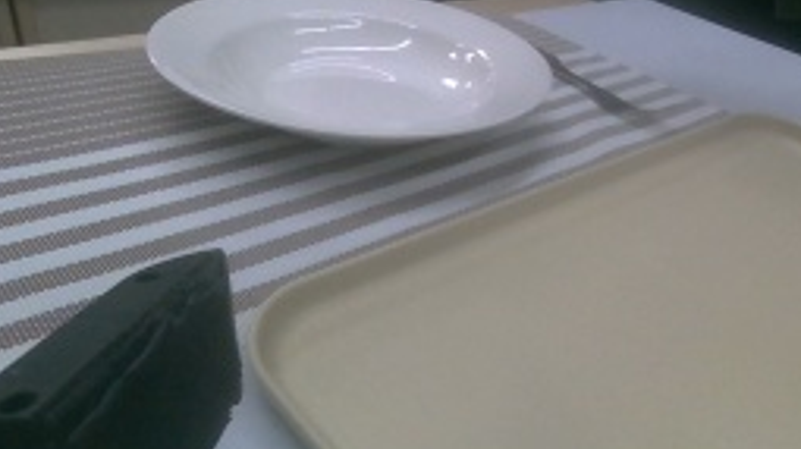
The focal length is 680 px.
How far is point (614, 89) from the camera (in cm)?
47.9
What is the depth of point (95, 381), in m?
0.064
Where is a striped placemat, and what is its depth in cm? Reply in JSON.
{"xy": [42, 174], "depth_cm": 28.6}
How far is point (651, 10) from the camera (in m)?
0.679
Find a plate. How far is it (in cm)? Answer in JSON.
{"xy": [337, 64], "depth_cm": 41.9}
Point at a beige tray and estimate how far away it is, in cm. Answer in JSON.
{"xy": [563, 378], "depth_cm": 23.3}
